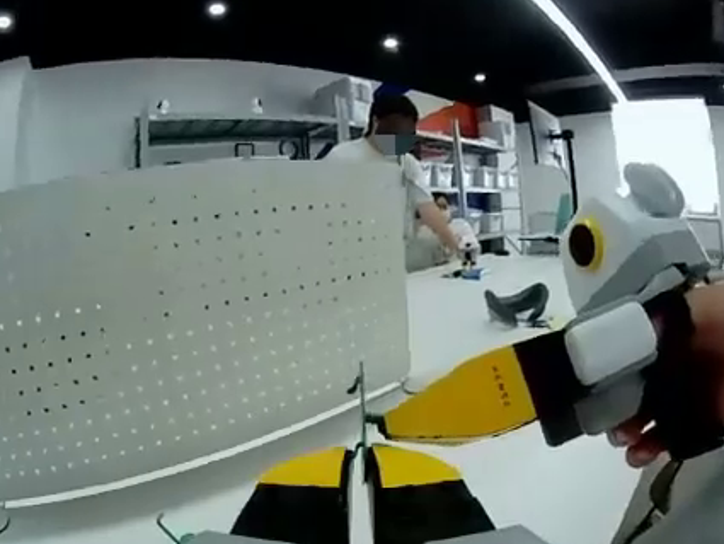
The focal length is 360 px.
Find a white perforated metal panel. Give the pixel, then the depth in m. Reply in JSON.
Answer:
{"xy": [157, 321], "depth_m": 0.356}

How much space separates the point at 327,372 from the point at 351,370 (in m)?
0.04

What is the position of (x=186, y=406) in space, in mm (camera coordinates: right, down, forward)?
(-213, 164, 381)

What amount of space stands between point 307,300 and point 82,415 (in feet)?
1.09

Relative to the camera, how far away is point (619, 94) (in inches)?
140.28

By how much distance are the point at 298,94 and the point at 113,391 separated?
3347mm

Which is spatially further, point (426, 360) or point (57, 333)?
point (426, 360)

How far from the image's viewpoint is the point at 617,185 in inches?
165.54

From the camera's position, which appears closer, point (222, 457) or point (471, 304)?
point (222, 457)

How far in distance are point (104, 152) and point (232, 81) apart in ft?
4.14

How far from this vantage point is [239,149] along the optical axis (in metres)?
2.77

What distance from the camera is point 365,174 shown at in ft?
1.72

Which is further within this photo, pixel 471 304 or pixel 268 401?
pixel 471 304

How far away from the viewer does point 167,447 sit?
36.4 centimetres

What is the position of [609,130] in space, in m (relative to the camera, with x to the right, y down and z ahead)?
(3.732, -2.137, 4.187)

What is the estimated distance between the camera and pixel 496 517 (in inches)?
10.85

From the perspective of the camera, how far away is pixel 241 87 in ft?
9.00

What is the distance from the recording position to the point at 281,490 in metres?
0.08
